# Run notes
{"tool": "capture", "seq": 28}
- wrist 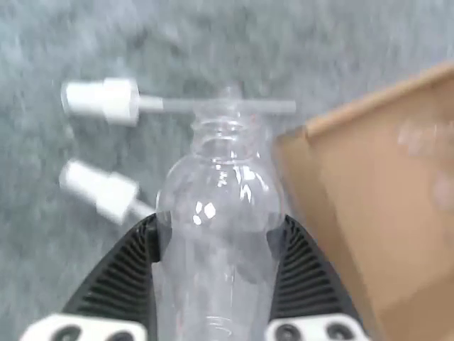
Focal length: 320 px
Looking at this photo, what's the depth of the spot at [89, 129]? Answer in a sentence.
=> From the lens, the spot at [89, 129] is about 20.3 centimetres away.
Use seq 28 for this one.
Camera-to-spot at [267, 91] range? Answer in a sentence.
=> Looking through the camera, the spot at [267, 91] is about 23.1 centimetres away.
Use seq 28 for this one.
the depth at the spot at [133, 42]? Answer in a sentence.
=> Seen from the camera, the spot at [133, 42] lies at a depth of 21.3 centimetres.
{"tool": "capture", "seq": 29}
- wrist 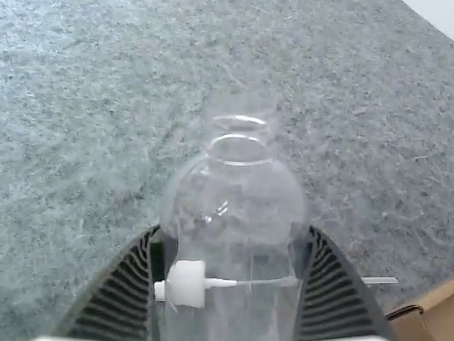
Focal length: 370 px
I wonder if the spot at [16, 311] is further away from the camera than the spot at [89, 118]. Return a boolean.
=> False
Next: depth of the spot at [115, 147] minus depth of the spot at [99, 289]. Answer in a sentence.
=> Along the viewing axis, the spot at [115, 147] lies beyond the spot at [99, 289] by 15.5 centimetres.
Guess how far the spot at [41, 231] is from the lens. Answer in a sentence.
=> The estimated depth of the spot at [41, 231] from the camera is 21.6 centimetres.
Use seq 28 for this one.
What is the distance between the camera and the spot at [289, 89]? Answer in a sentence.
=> The estimated depth of the spot at [289, 89] from the camera is 23.5 centimetres.
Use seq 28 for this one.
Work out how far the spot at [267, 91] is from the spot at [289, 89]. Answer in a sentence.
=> As the crow flies, the spot at [267, 91] to the spot at [289, 89] is 1.7 centimetres.
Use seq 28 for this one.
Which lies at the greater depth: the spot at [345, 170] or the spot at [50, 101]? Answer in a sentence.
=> Of the spot at [345, 170] and the spot at [50, 101], the one sitting further away is the spot at [345, 170].
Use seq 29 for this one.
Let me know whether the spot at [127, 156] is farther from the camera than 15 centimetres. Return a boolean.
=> True
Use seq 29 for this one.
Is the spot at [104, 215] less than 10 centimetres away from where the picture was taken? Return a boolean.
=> False
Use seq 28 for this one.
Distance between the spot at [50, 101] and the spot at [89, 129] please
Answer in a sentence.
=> A straight line from the spot at [50, 101] to the spot at [89, 129] would be 2.8 centimetres long.
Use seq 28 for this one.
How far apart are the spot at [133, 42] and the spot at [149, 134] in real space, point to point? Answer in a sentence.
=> Measured in 3D, the distance from the spot at [133, 42] to the spot at [149, 134] is 6.2 centimetres.
